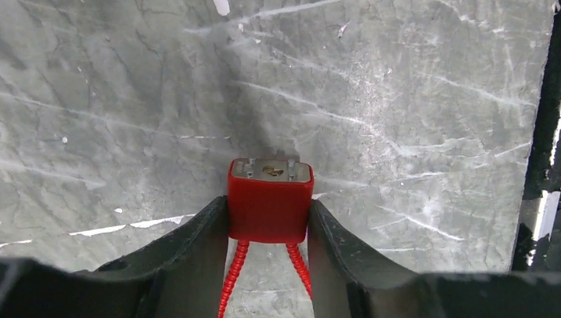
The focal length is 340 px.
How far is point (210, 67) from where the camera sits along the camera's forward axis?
132 mm

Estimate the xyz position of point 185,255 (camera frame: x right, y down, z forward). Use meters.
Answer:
(-0.023, 0.024, 0.083)

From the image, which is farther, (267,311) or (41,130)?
(267,311)

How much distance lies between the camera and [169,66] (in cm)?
13.0

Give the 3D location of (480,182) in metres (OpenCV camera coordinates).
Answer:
(0.098, 0.012, 0.163)

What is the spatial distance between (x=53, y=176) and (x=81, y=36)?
5.9cm

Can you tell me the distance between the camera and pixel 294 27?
0.425ft

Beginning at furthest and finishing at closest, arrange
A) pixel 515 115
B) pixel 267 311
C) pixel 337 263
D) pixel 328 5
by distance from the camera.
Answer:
pixel 267 311 → pixel 515 115 → pixel 328 5 → pixel 337 263

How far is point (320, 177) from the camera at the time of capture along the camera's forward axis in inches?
6.03

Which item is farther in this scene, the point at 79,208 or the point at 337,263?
the point at 79,208

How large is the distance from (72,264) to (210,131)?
0.092m

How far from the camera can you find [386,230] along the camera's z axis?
16.7 centimetres

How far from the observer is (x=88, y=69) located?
127 millimetres

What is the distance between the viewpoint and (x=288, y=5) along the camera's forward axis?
0.415ft

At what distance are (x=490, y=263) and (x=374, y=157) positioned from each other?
9.9cm

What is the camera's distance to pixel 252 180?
0.425 ft

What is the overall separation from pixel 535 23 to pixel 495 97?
0.032 meters

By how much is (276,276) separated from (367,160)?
0.245 feet

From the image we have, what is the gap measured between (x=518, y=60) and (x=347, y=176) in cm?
8.8

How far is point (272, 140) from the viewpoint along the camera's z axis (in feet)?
0.475

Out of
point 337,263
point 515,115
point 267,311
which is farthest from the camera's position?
point 267,311

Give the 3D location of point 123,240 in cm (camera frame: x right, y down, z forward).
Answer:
(-7.2, 3.7, 15.5)

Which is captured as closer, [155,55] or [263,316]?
[155,55]
